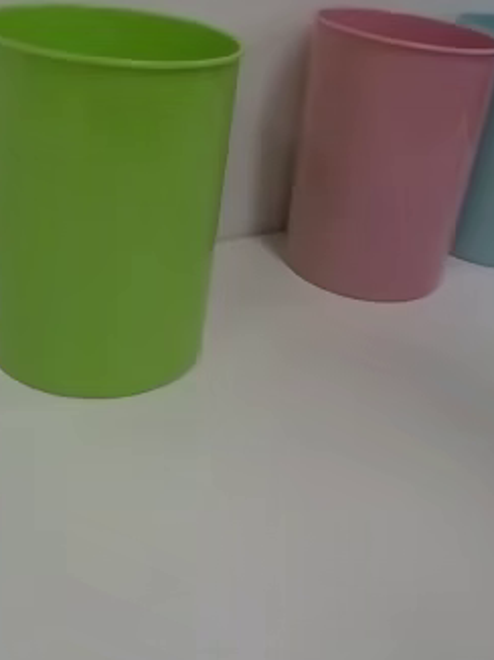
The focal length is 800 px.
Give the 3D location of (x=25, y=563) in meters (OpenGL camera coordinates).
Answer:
(-0.107, -0.112, -0.402)

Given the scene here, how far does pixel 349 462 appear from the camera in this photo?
0.483 m

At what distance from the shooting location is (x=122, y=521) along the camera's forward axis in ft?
1.411

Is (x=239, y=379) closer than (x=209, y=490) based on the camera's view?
No

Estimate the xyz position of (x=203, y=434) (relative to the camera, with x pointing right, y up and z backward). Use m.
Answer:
(-0.026, -0.063, -0.495)

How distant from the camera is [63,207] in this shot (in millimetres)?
448

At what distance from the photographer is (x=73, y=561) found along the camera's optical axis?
405 mm

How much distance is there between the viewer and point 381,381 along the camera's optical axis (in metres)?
0.563

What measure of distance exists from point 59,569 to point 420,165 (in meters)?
0.384

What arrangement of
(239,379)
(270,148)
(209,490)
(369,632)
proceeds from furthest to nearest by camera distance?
(270,148) → (239,379) → (209,490) → (369,632)

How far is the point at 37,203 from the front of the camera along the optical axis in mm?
452

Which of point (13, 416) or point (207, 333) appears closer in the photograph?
point (13, 416)

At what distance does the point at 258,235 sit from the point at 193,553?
15.72 inches

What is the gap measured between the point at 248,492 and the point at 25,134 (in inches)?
9.19

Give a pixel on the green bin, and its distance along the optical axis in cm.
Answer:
(108,201), 44.4 cm

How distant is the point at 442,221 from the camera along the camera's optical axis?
0.641 meters

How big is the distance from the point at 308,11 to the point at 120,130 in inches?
12.30

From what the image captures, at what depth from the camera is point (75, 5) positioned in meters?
0.530
